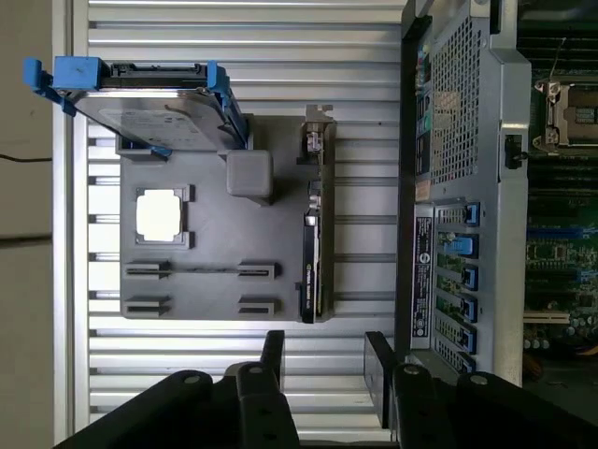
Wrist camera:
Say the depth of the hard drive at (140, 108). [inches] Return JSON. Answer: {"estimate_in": 9.6}
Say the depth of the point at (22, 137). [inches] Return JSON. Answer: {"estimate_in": 47.7}
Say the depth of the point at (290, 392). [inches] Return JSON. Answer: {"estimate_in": 15.2}
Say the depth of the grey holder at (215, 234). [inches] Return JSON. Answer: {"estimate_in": 14.7}
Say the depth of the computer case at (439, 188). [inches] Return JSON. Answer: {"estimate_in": 11.7}
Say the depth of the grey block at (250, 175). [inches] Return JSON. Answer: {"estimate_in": 9.2}
